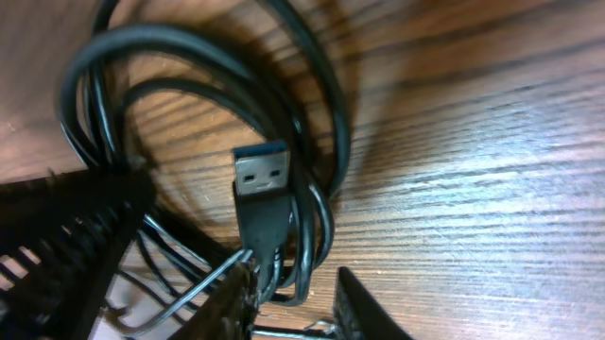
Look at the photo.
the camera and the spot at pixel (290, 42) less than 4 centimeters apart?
No
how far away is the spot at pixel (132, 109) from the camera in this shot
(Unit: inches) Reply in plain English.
The camera is separated from the spot at pixel (132, 109) by 4.6 inches.
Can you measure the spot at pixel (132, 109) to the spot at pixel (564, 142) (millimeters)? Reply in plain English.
The distance separating the spot at pixel (132, 109) and the spot at pixel (564, 142) is roughly 136 millimeters.
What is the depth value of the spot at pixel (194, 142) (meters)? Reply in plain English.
The camera is separated from the spot at pixel (194, 142) by 0.116 meters.
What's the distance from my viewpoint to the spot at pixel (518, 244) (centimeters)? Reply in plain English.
The estimated depth of the spot at pixel (518, 244) from the camera is 9.4 centimeters.
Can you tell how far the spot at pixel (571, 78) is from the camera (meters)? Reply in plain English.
The camera is separated from the spot at pixel (571, 78) by 0.065 meters.
